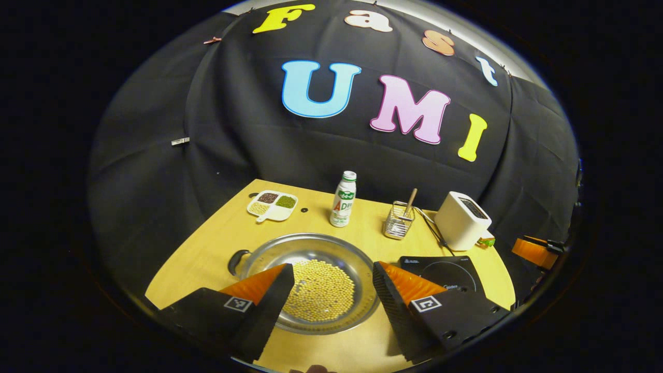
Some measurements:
Out of the pot near x=311, y=282 and the toaster near x=461, y=228, the one further from the camera is the toaster.
From the viewpoint of this photo, the divided dish near x=272, y=205 is 54.8 cm away.
The depth at the bottle near x=343, y=206 is 48.9 cm.
The table near x=207, y=259 appears at a camera distance of 30.5 cm.
distance from the toaster near x=461, y=228 to the table near x=207, y=259 is roughly 76.6 cm
The segment joining the pot near x=311, y=282 and the bottle near x=343, y=206 has a length of 26.3 cm.
